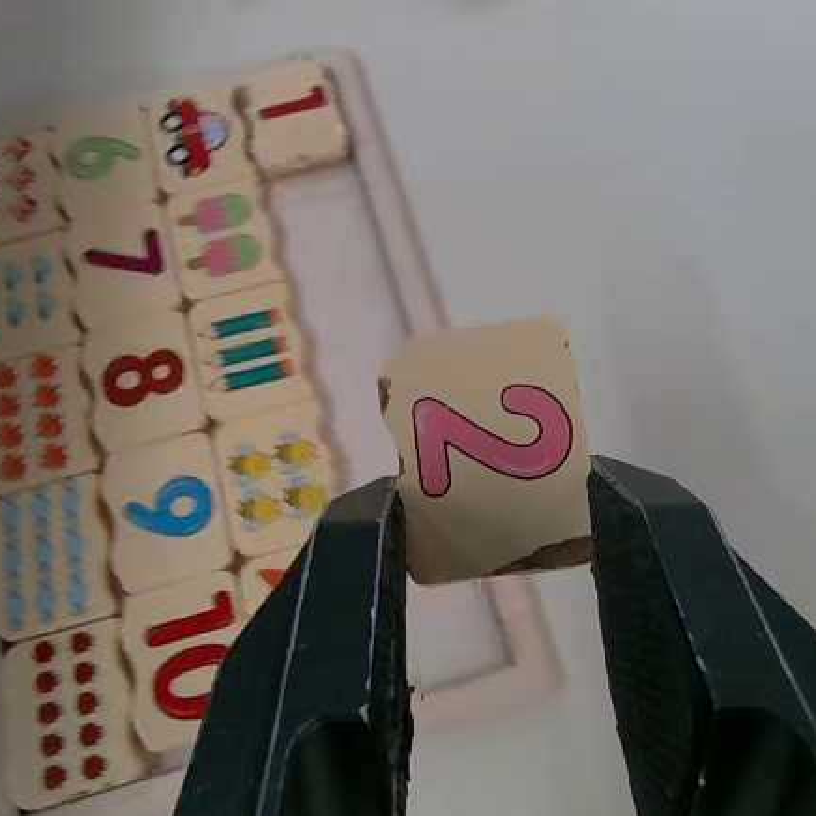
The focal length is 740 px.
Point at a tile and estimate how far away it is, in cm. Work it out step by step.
Pixel: (66, 691)
Edges: (48, 635), (81, 796)
Size in pixels = sqrt((81 - 48)^2 + (796 - 635)^2) = 164 px
True size: about 3.6 cm
Distance = focal length * true size / size in pixels = 740 * 3.6 / 164 = 16.2 cm
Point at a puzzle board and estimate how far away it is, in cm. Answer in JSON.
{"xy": [182, 272], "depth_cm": 20.1}
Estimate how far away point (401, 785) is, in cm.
7.2
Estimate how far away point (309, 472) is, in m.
0.183
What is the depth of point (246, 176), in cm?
21.1
